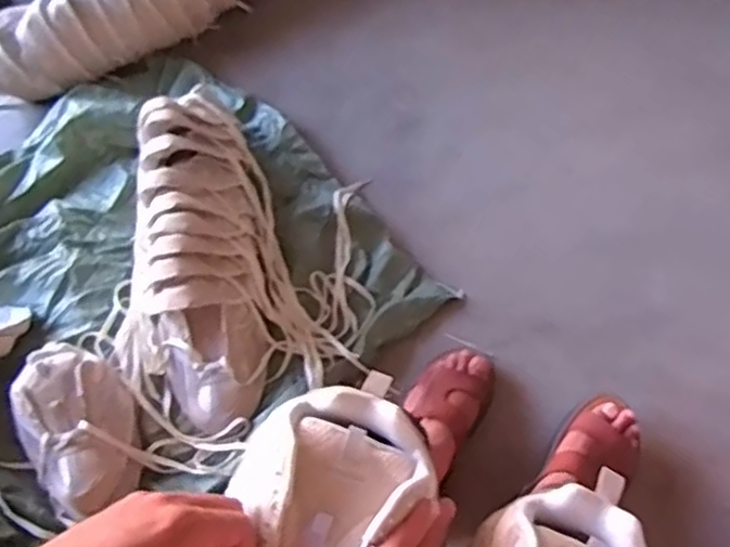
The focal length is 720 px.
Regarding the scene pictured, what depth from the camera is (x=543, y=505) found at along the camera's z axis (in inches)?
18.88

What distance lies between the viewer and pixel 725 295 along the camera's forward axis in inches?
42.55

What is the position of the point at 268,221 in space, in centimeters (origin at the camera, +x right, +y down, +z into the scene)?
(-15.4, -8.2, 117.9)

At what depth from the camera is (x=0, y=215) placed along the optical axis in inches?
46.40

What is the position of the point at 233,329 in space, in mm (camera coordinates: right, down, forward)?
(-185, 82, 1024)

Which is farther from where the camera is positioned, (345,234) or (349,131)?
(349,131)

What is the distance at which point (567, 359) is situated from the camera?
3.559 ft

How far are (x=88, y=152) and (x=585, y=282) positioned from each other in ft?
2.800

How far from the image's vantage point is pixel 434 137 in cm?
133.0

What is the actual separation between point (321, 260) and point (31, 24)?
649 mm

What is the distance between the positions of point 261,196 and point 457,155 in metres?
0.370

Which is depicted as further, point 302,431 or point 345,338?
point 345,338

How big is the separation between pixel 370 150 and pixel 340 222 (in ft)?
0.727

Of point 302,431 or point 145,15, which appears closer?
point 302,431

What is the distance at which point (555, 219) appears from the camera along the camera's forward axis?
121.8 centimetres

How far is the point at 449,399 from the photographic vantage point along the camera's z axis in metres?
0.949

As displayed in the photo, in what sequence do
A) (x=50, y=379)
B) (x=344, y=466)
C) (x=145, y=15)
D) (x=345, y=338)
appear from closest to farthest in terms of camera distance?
(x=344, y=466), (x=50, y=379), (x=345, y=338), (x=145, y=15)

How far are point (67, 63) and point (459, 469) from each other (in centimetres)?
97.1

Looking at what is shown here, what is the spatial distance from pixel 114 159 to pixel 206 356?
17.60 inches

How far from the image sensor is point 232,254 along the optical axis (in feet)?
3.342

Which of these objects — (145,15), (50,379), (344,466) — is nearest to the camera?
(344,466)

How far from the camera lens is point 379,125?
134.4 cm

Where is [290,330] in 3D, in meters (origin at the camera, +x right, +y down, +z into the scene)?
(-0.109, 0.087, 1.063)
